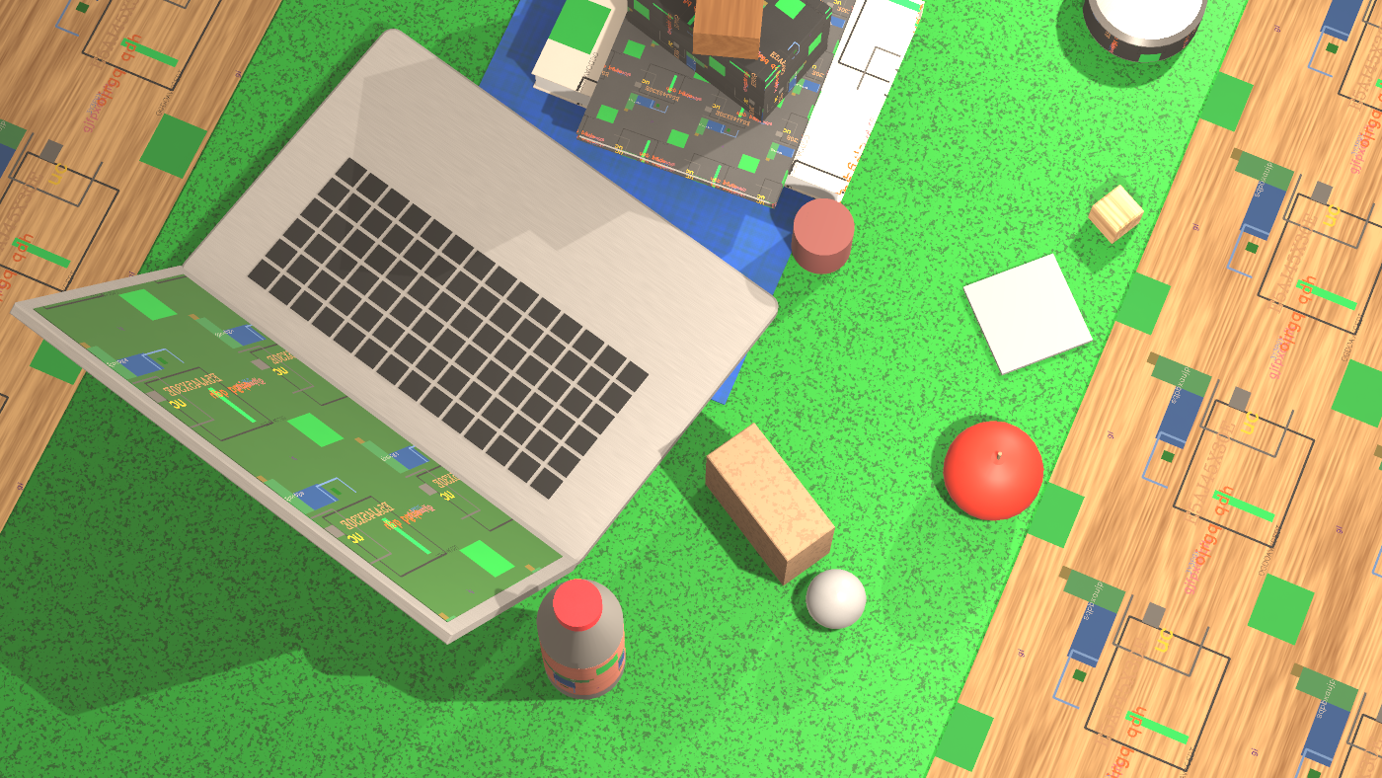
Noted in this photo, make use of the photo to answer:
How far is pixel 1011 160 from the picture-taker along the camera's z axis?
79.56 inches

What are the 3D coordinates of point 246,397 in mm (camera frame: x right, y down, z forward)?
(-286, 5, 1848)

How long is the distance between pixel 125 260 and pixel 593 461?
3.294 ft

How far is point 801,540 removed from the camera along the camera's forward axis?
1865 millimetres

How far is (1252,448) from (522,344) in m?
1.028

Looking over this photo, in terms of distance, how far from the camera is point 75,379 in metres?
2.762

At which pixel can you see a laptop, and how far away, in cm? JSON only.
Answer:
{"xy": [425, 341], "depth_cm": 196.4}

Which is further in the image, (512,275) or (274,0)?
(274,0)

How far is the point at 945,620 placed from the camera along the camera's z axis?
192.0 cm

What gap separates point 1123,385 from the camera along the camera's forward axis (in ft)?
9.087

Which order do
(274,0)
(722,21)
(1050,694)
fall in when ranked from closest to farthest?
(722,21) < (1050,694) < (274,0)

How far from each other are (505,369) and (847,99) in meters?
0.306

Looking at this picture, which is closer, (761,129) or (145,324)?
(145,324)

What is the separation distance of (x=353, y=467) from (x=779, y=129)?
1.270 ft

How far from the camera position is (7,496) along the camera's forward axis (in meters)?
2.727

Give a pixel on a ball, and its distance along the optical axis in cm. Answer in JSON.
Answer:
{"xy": [835, 598], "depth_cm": 188.3}

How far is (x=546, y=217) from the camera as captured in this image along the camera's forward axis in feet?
6.535

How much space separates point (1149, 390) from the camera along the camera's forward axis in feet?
9.083

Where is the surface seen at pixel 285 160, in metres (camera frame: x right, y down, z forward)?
(-0.283, -0.159, 2.003)
